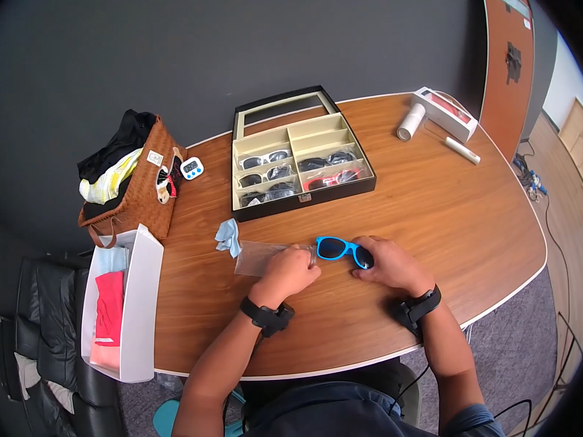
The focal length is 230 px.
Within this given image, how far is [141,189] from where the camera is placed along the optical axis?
0.451 m

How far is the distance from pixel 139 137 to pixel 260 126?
0.388 m

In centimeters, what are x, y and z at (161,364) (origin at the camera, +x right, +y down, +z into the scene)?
(-30.1, 35.7, 38.8)

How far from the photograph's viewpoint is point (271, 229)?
50.9cm

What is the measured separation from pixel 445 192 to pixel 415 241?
0.162m

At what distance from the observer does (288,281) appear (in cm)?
35.7

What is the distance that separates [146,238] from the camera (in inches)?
18.38

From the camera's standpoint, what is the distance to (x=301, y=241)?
0.476 metres

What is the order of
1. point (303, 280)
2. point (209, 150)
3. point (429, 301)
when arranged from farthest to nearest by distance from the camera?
point (209, 150), point (303, 280), point (429, 301)

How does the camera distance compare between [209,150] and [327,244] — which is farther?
[209,150]

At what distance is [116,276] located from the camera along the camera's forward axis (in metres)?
0.399

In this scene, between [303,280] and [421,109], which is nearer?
[303,280]

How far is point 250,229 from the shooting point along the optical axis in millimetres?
525

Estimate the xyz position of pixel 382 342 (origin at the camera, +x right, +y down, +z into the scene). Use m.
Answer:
(0.174, 0.230, 0.350)

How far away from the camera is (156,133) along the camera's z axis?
0.540 m

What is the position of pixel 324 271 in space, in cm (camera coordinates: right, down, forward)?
(6.7, 10.6, 43.9)

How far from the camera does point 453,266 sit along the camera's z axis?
0.373 m

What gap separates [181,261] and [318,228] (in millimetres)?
347

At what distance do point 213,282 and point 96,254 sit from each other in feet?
1.217

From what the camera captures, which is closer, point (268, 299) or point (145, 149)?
point (268, 299)

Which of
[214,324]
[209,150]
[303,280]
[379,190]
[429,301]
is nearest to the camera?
[429,301]

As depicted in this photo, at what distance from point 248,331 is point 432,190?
49.5 centimetres

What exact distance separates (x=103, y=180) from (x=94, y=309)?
1.163 feet
